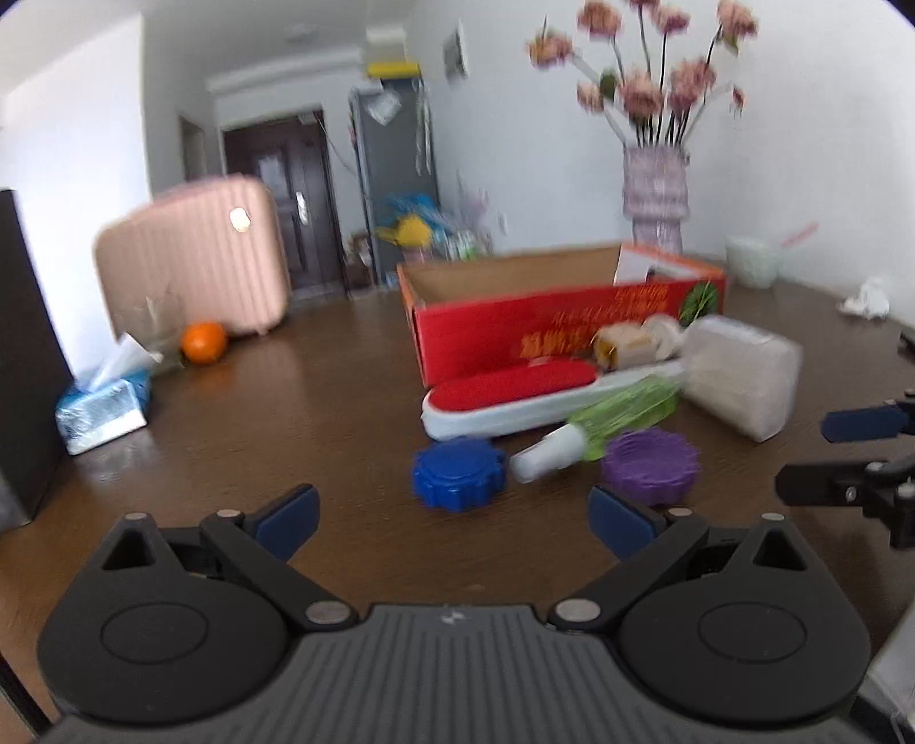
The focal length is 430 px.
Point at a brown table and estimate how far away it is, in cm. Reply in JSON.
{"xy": [321, 401], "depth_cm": 36.9}
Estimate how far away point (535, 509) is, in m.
0.220
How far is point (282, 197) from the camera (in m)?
4.138
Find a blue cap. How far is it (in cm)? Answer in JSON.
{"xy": [458, 473], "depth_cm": 22.9}
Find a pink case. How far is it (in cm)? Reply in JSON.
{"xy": [195, 258], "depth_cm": 51.5}
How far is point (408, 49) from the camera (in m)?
2.809
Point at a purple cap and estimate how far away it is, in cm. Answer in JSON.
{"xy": [649, 464], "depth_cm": 20.7}
